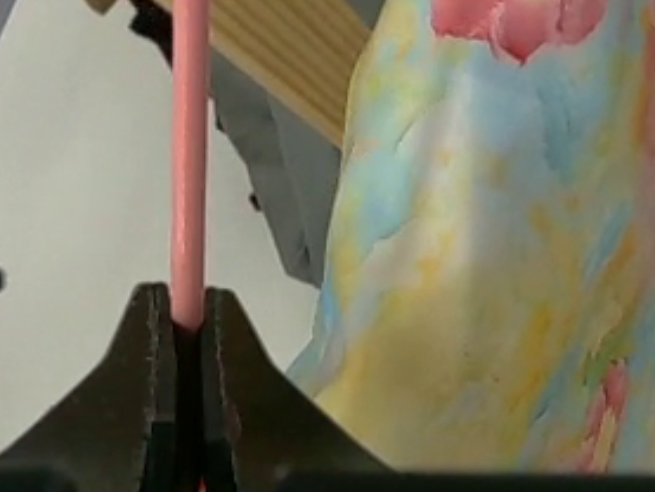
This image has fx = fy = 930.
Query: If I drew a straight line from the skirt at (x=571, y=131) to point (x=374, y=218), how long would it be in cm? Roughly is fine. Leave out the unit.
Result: 4
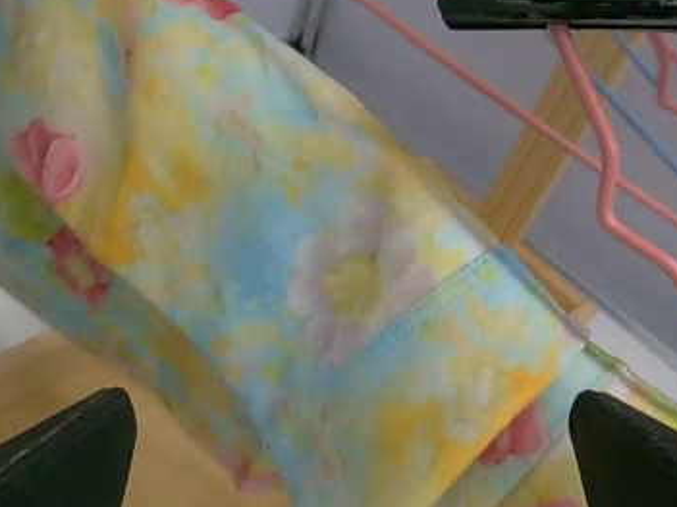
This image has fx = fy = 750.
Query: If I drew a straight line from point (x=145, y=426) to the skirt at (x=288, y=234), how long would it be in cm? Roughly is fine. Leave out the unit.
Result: 38
